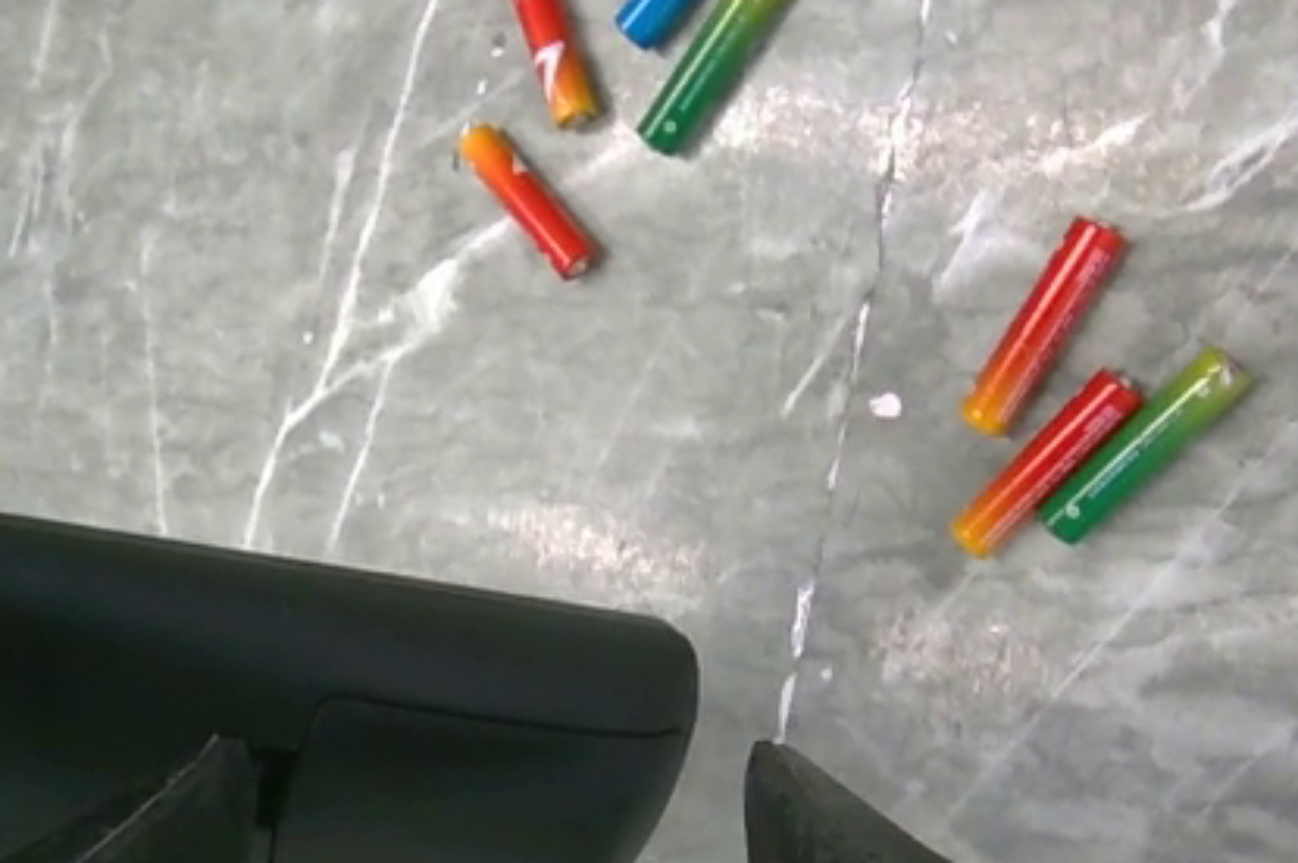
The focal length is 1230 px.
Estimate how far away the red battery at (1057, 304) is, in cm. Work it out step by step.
Actual size ~ 4.3 cm
Edges: (980, 430), (1105, 227)
Size in the image = sqrt((1105 - 980)**2 + (430 - 227)**2) = 238 px
Distance from the camera = focal length * actual size / size in the image = 1230 * 4.3 / 238 = 22.2 cm
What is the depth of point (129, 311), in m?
0.382
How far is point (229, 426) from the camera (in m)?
0.369
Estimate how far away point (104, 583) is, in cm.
14.2
